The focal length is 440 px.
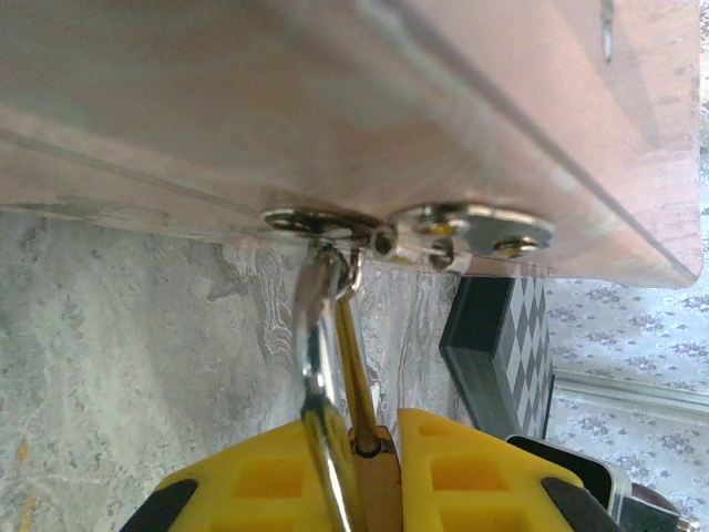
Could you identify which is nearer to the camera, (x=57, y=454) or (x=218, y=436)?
(x=57, y=454)

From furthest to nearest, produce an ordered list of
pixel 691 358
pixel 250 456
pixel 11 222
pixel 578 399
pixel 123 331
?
pixel 578 399 → pixel 691 358 → pixel 123 331 → pixel 11 222 → pixel 250 456

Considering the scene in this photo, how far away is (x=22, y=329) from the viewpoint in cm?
10.0

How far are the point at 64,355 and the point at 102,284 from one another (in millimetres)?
20

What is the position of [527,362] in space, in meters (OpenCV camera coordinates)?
(0.172, 0.099, 0.444)

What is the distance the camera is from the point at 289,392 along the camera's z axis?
18.5 centimetres

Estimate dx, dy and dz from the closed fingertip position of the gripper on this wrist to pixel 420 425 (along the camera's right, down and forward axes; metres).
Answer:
(0.010, -0.006, -0.014)

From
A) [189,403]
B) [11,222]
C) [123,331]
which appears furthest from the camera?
[189,403]

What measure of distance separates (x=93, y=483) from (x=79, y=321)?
1.77 inches

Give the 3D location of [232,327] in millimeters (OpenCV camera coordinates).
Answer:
(-46, 22, 156)

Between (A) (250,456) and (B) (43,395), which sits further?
(B) (43,395)

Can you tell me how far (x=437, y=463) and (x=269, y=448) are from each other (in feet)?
0.090

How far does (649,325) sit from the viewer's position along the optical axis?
71.3 cm

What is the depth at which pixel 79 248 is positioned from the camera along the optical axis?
0.360 ft

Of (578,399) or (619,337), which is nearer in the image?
(619,337)

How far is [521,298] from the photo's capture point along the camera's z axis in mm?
396

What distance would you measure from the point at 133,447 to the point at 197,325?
0.130 feet

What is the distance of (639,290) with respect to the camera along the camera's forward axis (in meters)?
0.667

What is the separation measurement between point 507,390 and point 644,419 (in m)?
0.621

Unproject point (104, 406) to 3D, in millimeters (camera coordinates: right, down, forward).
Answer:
(-70, 38, 118)

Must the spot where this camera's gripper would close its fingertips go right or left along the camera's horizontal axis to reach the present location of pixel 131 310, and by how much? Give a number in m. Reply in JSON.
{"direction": "left", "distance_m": 0.066}

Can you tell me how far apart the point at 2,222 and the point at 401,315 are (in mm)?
214

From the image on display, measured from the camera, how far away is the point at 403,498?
0.061m

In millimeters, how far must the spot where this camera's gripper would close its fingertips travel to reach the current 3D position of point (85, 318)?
78

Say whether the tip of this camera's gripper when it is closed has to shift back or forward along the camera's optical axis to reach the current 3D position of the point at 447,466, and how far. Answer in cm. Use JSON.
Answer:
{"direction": "back", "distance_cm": 2.4}

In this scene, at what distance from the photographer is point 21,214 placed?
0.323 feet

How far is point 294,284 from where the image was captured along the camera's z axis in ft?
0.604
